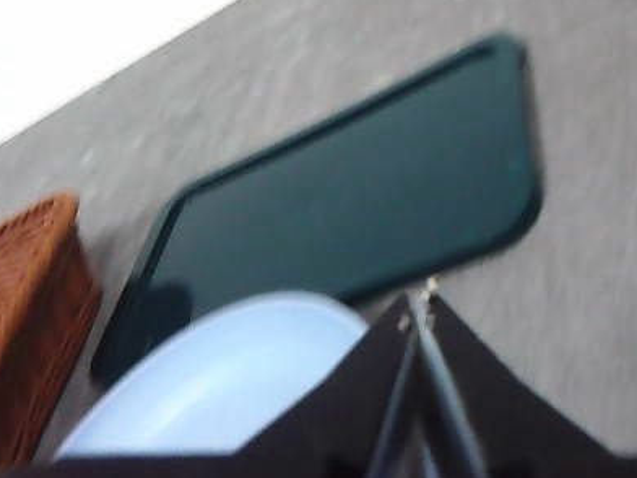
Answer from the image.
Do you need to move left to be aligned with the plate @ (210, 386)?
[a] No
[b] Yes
b

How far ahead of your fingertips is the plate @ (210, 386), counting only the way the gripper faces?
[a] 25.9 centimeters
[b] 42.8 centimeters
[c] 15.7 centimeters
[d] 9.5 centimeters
c

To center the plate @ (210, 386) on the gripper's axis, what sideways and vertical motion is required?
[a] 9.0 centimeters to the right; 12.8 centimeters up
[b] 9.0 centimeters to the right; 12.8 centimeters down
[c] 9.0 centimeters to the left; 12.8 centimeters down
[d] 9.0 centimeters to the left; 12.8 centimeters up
c

